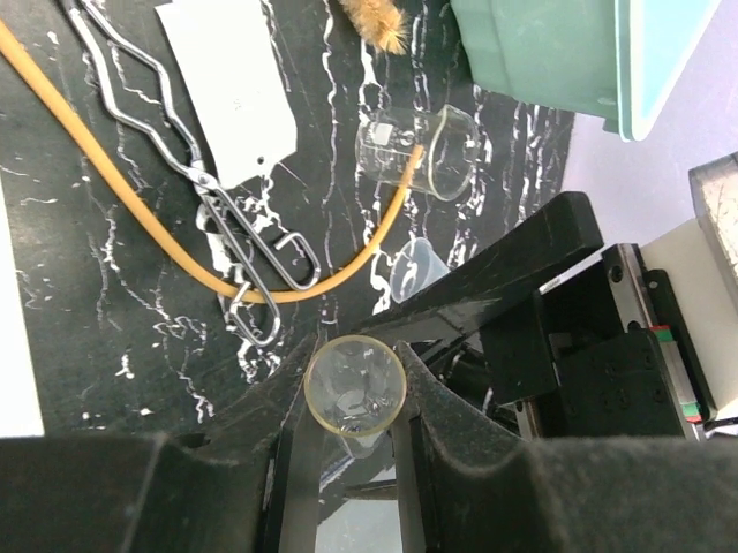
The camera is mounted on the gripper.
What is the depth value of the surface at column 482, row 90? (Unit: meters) 0.460 meters.
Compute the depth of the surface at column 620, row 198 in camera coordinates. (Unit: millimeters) 671 millimeters.
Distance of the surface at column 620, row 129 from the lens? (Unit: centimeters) 35.6 centimeters.
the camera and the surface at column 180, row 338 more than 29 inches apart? No.
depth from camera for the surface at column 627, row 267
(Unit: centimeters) 17.0 centimeters.
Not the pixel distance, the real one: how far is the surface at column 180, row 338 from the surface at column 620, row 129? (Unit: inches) 13.0 inches.
